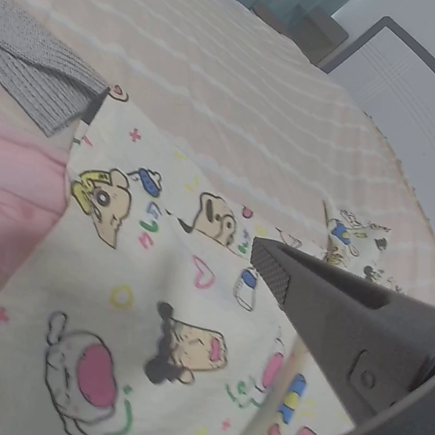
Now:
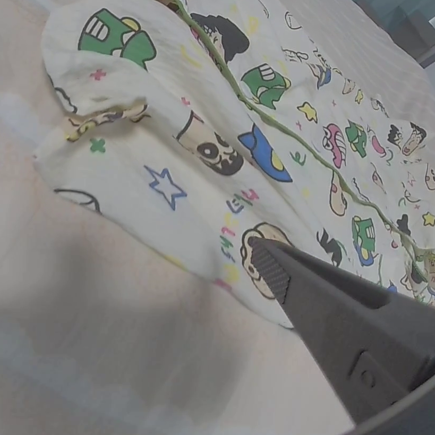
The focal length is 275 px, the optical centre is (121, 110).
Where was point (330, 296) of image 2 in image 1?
on the gripper
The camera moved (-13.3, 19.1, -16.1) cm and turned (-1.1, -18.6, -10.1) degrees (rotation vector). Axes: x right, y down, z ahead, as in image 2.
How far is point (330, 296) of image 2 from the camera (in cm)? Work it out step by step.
Same point in image 1: it moves with the camera, so can't triangulate
Estimated depth ≈ 4.7 cm
